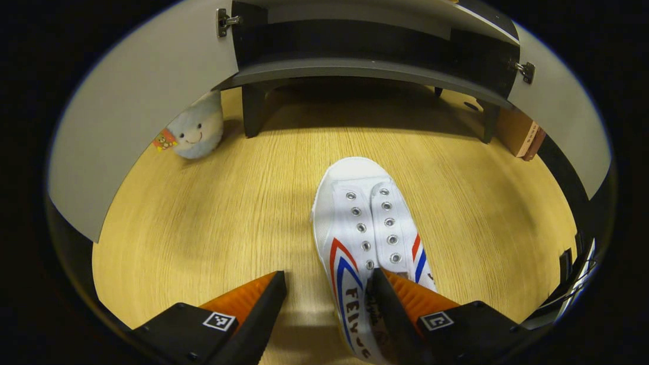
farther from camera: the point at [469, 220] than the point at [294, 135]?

no

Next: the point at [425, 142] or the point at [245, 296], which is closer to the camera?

the point at [245, 296]

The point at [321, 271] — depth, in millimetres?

about 155 millimetres

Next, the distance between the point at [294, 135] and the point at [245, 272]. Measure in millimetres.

about 220 millimetres

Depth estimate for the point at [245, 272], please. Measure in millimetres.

about 152 millimetres

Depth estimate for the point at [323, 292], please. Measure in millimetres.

about 142 millimetres

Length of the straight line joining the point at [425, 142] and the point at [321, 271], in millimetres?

about 267 millimetres

